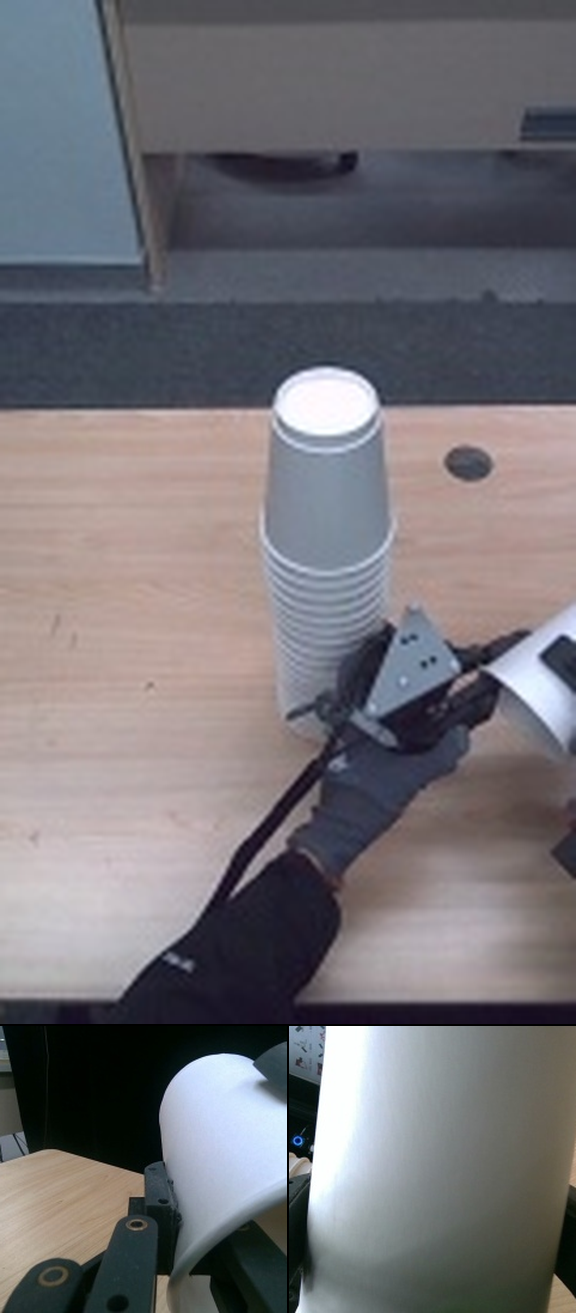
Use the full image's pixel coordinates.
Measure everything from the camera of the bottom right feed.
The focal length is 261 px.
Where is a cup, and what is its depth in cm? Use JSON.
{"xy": [443, 1146], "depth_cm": 5.3}
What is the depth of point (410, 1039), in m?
0.051
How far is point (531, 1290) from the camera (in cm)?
6.5
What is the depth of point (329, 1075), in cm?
6.4
